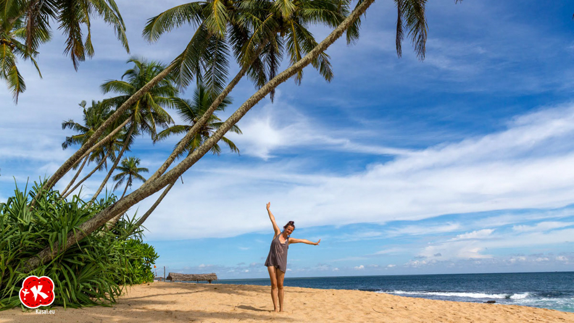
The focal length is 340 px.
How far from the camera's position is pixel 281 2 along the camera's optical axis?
32.7ft

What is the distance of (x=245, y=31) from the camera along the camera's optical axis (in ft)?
40.3

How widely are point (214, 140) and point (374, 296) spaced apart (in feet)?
20.0

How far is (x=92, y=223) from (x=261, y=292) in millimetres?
5605

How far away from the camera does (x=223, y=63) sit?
39.4 feet

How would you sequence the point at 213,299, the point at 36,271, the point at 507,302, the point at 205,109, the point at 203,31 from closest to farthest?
the point at 36,271 < the point at 213,299 < the point at 203,31 < the point at 205,109 < the point at 507,302

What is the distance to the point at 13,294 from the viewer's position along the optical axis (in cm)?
618

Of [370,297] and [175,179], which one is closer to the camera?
[175,179]

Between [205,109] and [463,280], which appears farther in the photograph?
[463,280]

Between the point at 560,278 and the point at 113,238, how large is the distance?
269ft

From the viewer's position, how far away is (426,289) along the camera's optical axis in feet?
144

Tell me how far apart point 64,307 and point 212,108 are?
528cm

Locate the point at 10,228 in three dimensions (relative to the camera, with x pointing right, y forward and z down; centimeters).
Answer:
(-533, 662, 130)

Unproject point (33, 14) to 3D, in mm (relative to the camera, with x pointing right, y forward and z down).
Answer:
(-7432, 10055, -4298)

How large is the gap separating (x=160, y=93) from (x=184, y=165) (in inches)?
502

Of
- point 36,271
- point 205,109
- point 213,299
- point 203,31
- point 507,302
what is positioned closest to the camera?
point 36,271

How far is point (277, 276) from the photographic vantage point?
6.42 metres

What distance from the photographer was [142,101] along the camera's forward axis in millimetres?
16984

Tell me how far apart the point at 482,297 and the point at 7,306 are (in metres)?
31.3

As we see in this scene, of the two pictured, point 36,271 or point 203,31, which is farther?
point 203,31

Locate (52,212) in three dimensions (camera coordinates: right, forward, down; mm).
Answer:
(-4776, 6988, 1029)

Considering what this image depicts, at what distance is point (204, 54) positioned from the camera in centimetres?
1181

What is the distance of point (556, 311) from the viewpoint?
330 inches
